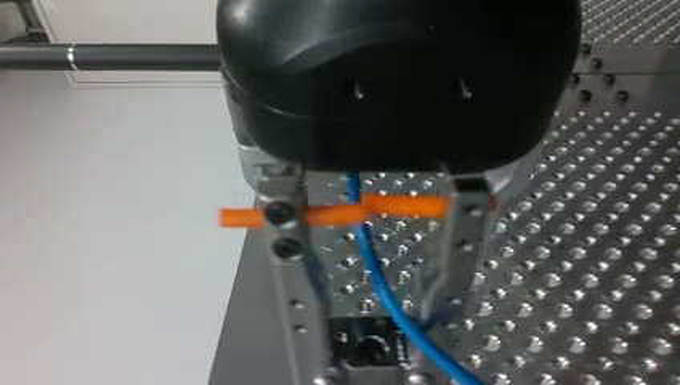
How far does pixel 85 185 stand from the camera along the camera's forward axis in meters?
1.400

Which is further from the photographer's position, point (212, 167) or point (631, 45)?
point (212, 167)

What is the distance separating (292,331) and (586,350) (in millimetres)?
197

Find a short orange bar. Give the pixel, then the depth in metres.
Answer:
(401, 207), 0.072 metres

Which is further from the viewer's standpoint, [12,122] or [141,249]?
[12,122]

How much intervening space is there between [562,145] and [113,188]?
1315mm

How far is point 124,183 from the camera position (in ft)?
4.605

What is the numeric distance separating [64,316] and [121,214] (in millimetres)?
328

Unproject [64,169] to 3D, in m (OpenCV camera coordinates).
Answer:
(-0.835, -0.114, 1.457)

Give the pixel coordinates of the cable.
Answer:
[369, 257]

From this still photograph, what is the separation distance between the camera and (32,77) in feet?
6.166

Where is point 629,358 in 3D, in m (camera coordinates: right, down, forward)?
(0.133, 0.071, 0.229)

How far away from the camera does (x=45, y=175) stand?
143.2cm

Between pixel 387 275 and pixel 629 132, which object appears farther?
pixel 629 132

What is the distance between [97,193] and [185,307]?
51.9 cm

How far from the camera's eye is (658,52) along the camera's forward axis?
1.537ft

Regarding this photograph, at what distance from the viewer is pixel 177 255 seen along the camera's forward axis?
3.915 feet

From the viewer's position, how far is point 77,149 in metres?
1.526

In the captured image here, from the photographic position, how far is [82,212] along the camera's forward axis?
4.315 ft
